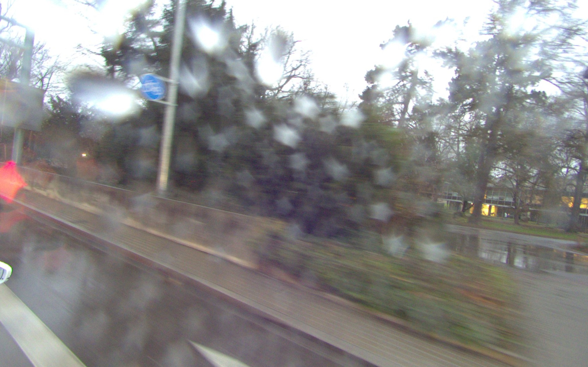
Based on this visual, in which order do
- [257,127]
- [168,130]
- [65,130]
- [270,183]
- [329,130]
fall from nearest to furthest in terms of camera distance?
1. [329,130]
2. [270,183]
3. [257,127]
4. [168,130]
5. [65,130]

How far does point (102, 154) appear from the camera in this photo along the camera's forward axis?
37.4 ft

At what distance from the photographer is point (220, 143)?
10.0m

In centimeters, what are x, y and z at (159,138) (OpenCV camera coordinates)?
(-421, -158, 938)

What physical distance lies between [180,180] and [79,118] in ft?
57.0

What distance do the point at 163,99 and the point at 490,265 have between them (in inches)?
315

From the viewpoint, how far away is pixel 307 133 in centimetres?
570

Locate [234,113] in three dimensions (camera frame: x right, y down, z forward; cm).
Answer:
(-200, -244, 985)

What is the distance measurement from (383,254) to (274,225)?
89.9 inches

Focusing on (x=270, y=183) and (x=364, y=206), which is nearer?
(x=364, y=206)

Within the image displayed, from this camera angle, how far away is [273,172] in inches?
235

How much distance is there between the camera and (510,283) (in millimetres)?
5703

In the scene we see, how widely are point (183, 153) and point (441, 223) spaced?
751 centimetres

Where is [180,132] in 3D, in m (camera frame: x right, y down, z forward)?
(-3.66, -1.81, 9.62)

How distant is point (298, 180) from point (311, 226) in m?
0.91

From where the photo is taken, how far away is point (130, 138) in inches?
446

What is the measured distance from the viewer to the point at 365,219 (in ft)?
21.1

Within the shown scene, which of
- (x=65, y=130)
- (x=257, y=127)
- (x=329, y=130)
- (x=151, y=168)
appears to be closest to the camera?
(x=329, y=130)

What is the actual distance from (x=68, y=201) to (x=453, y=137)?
34.7 feet

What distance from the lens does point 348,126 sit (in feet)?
18.8

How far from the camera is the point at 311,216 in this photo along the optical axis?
19.3ft

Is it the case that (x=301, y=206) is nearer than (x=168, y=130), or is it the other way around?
(x=301, y=206)

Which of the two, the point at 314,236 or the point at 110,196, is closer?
the point at 314,236
